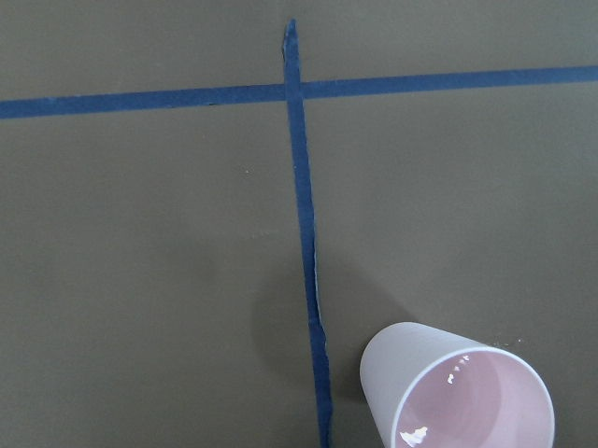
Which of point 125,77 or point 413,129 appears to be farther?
point 413,129

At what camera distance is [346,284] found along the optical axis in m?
0.27

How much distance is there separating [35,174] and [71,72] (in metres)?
0.06

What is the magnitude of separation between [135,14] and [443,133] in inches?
7.64

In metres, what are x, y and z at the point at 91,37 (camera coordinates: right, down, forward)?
(-0.116, -0.105, 0.240)

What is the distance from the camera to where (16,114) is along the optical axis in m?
0.24

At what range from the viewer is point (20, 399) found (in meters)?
0.24

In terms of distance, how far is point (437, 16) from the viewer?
268 millimetres

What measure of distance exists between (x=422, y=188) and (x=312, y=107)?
0.276 feet

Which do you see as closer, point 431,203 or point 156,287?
point 156,287

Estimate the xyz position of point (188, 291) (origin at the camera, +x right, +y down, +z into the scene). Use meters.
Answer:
(-0.065, 0.038, 0.253)

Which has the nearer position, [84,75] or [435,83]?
[84,75]

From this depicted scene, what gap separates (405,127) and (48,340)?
0.24 metres

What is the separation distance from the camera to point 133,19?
243mm

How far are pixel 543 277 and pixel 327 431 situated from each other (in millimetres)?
171

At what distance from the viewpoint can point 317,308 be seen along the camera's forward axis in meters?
0.26

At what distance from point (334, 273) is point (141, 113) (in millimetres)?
145

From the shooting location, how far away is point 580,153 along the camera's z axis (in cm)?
28.6

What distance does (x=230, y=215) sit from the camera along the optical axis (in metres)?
0.25

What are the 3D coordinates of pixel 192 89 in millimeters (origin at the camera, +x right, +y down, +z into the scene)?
(-61, -79, 249)

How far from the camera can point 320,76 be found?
0.26 meters
